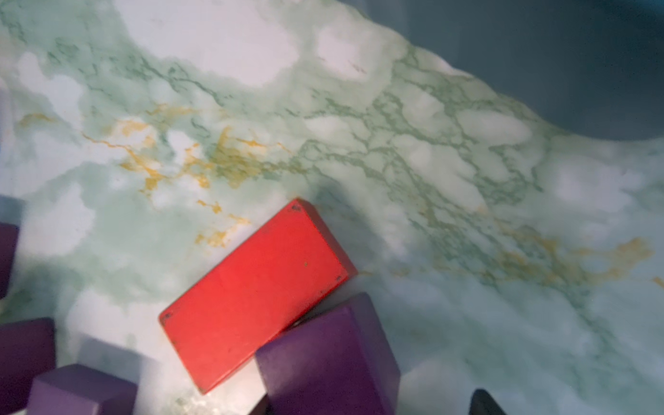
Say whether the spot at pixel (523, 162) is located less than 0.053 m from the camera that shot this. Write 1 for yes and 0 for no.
0
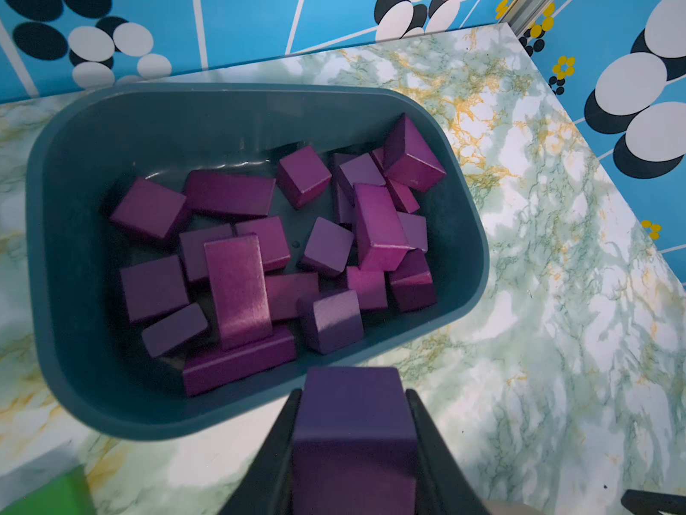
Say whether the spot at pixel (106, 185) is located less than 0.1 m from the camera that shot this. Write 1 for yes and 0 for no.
0
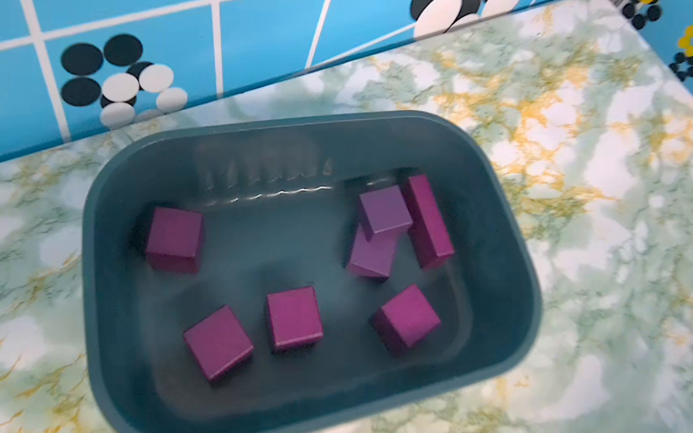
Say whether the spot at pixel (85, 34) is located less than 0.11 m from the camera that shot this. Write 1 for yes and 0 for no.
0
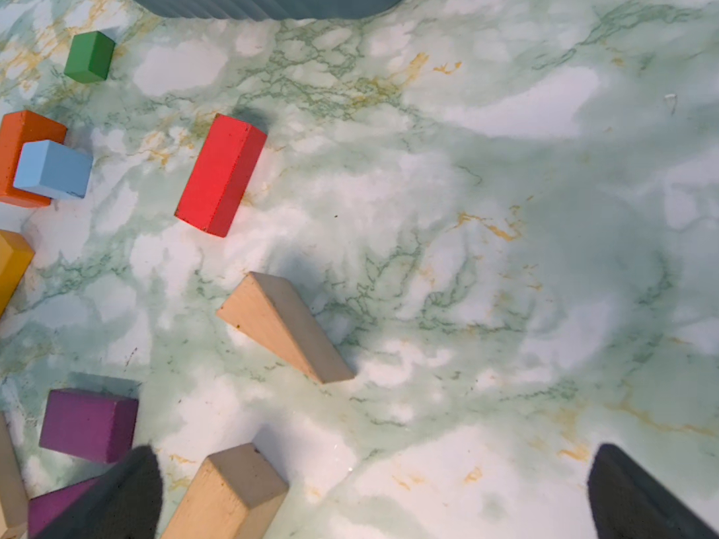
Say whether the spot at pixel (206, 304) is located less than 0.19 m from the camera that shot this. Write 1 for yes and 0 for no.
0
